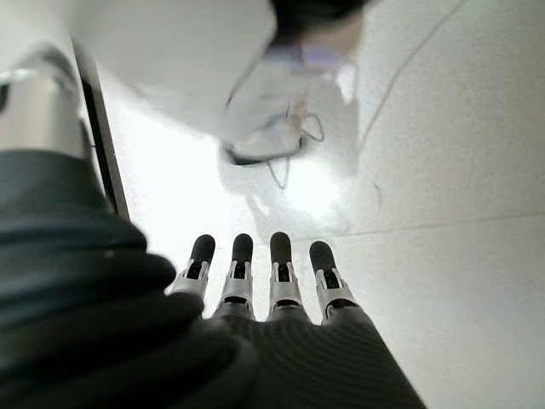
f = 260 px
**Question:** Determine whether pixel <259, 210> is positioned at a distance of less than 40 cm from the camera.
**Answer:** no

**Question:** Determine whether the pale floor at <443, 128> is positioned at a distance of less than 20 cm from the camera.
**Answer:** no

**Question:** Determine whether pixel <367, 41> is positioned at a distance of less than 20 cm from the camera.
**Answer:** no

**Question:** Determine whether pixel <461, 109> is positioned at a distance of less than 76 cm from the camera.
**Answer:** yes

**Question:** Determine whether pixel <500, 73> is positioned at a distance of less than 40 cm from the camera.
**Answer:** no

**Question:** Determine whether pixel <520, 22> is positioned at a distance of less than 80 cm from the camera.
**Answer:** yes

